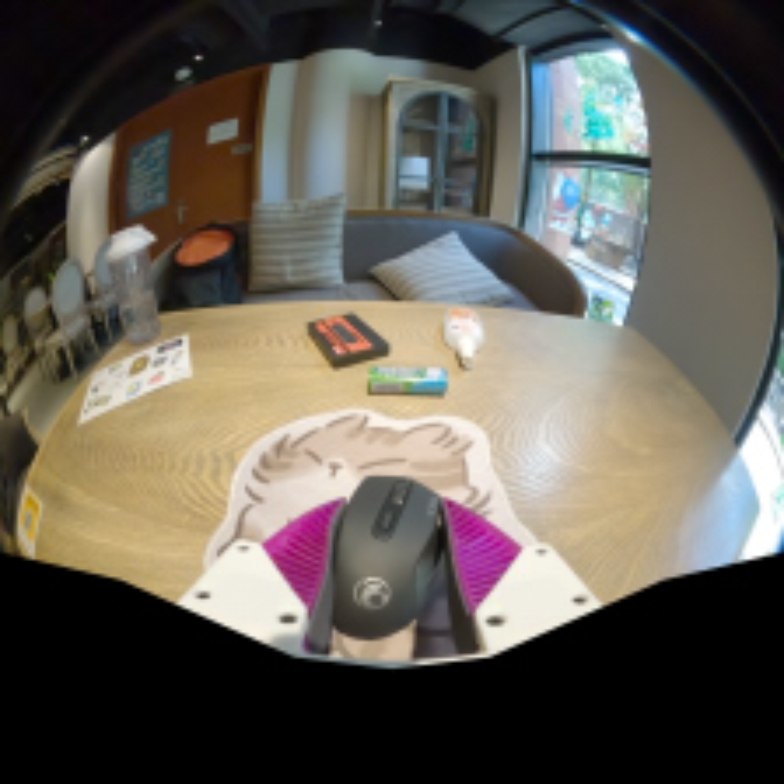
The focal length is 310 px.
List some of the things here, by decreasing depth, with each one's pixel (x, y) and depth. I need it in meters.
- gray sofa: [537, 281], 1.171 m
- striped pillow: [449, 271], 1.170 m
- striped pillow: [299, 243], 1.166 m
- black backpack: [218, 281], 1.036 m
- white plastic bottle: [463, 330], 0.424 m
- black and orange box: [341, 337], 0.407 m
- green toothpaste box: [379, 379], 0.335 m
- cartoon cat mat: [264, 565], 0.085 m

